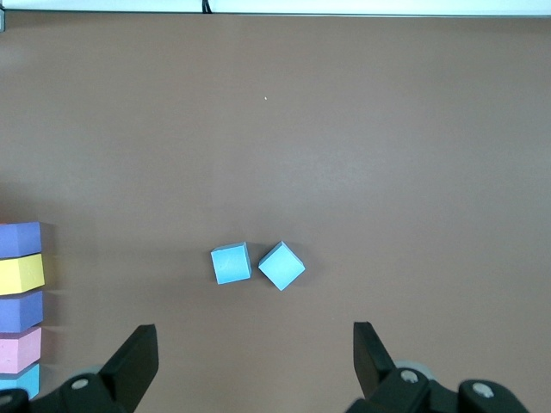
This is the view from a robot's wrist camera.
**Question:** Tell me whether the blue block at (x=281, y=266) is left or right of the end effector.
**Answer:** Right.

**Question:** With 1000 mm more along my pointing direction, would I still be short of the blue block at (x=281, y=266)?
**Answer:** No.

